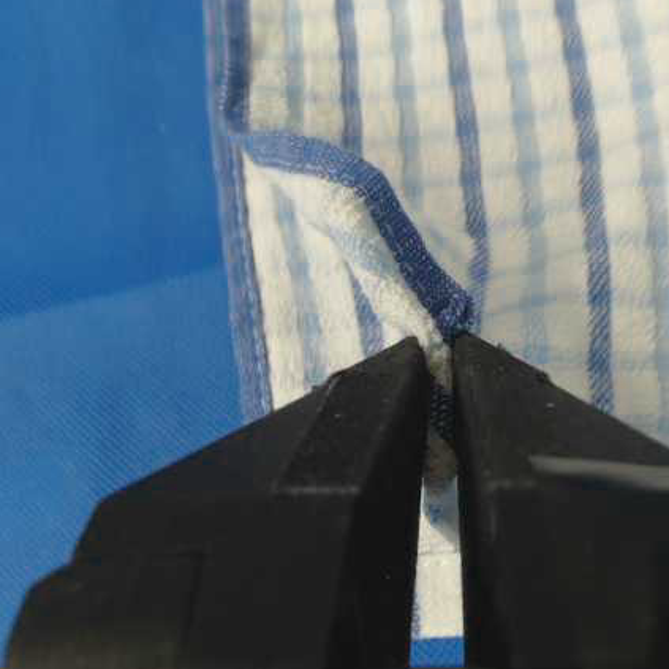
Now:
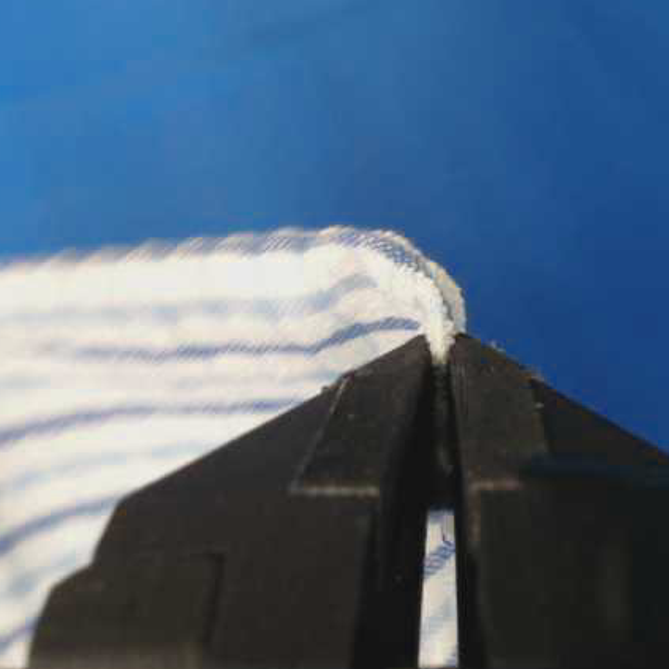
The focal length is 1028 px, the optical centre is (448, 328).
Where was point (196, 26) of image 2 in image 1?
out of view
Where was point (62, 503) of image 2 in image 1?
out of view
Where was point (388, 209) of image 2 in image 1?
out of view
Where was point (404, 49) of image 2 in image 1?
out of view
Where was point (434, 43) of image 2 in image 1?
out of view
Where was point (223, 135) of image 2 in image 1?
out of view
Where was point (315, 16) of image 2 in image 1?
out of view
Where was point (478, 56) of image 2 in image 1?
out of view
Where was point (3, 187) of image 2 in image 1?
out of view
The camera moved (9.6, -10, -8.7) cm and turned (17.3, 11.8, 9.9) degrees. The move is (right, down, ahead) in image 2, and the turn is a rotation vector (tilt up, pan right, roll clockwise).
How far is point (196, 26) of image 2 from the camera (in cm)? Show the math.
Same point in image 1: out of view, so can't triangulate
Depth ≈ 47.9 cm
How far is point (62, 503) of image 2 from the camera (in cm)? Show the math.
Same point in image 1: out of view, so can't triangulate
Depth ≈ 34.4 cm
